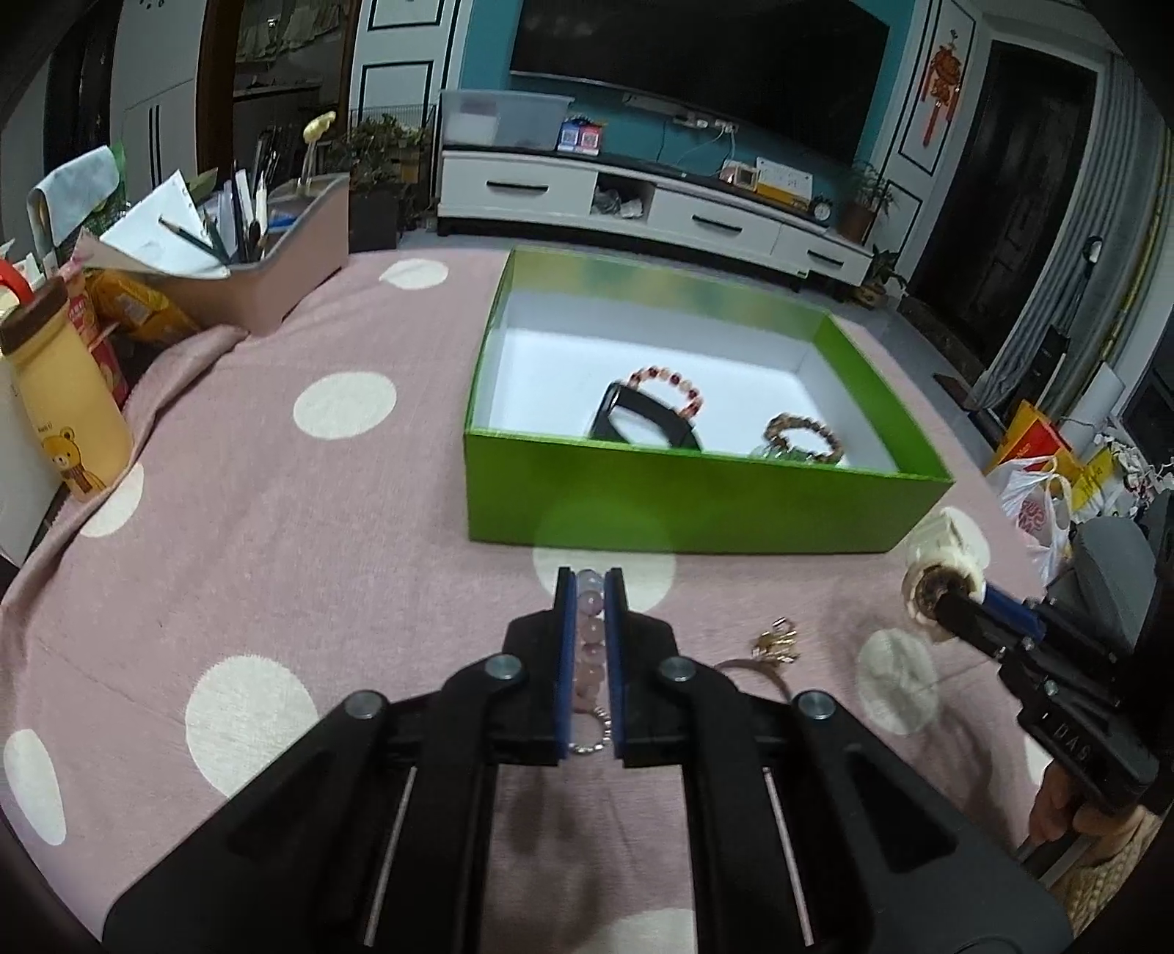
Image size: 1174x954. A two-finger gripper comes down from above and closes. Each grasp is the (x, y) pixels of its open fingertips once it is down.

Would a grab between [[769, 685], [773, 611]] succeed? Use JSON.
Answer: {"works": true}

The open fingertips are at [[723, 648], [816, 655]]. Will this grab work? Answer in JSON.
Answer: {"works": true}

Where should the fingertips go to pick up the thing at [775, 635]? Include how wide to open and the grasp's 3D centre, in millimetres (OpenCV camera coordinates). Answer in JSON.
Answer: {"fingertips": [[751, 616], [798, 683]], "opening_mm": 44, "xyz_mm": [93, 91, 195]}

